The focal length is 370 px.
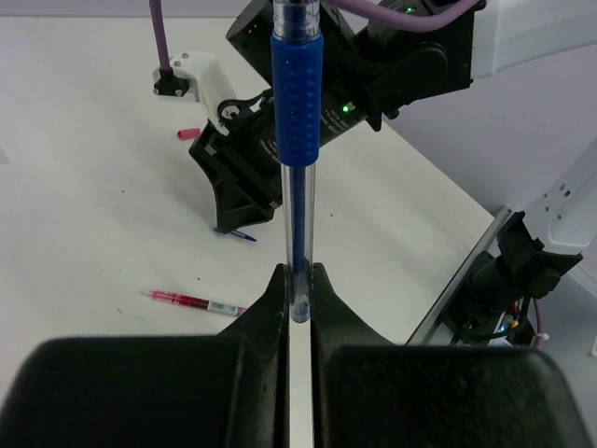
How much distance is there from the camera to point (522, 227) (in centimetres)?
44.6

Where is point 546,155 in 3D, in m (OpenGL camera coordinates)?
(0.459, 0.133, -0.686)

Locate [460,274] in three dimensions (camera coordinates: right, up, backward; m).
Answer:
(0.240, -0.076, -0.560)

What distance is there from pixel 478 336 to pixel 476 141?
1.445 feet

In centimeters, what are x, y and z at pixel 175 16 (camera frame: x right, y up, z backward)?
(-26.3, 42.9, -74.2)

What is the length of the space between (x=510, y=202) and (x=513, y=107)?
19.2 cm

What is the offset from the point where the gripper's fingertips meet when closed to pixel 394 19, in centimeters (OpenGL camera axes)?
(5.3, 13.6, -5.6)

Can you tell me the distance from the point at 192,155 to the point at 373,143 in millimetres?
470

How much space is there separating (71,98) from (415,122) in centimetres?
65.4

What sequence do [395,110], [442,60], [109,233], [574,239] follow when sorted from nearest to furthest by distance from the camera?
1. [442,60]
2. [395,110]
3. [109,233]
4. [574,239]

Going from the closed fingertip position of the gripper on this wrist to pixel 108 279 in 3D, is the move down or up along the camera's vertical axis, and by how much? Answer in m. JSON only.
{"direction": "down", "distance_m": 0.033}

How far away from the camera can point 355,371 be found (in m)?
0.033

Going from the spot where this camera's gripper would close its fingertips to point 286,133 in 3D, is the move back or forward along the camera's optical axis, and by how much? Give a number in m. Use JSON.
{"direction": "back", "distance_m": 0.065}

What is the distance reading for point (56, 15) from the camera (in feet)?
1.900

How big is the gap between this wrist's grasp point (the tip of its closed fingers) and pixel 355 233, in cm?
38.5

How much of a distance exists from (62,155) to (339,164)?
1.291 feet

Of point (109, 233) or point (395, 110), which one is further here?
point (109, 233)

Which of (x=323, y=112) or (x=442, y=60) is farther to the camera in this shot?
(x=323, y=112)

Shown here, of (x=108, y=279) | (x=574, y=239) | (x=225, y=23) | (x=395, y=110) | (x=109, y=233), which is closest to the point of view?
(x=395, y=110)

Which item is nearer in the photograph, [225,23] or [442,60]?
[442,60]

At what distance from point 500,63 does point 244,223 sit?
264mm

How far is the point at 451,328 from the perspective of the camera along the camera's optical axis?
1.579ft

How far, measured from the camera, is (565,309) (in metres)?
0.619

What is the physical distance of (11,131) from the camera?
0.405 meters

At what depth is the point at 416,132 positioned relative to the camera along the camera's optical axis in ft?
2.704

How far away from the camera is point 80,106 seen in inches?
18.43

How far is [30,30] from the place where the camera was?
52.4 centimetres
